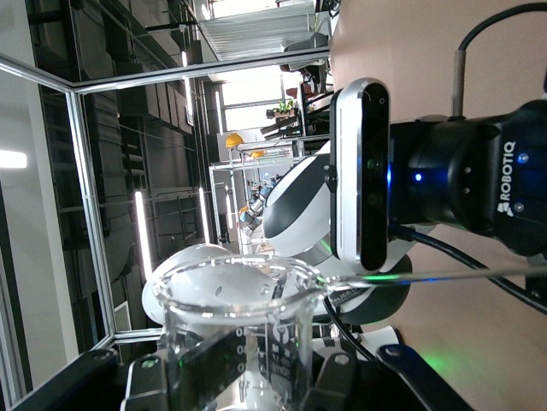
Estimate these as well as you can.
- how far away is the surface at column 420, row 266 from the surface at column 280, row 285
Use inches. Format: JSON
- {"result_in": 23.3}
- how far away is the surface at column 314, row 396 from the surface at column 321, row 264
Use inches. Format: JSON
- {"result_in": 7.9}
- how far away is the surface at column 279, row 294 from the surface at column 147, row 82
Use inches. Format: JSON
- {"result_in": 60.6}
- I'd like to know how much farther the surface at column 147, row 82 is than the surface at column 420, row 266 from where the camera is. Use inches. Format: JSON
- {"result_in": 31.4}
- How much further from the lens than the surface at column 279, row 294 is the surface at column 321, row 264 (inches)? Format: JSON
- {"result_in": 6.3}
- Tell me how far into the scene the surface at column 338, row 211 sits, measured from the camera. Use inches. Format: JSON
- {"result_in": 8.1}
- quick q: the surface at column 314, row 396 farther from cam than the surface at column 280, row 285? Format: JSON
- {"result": false}
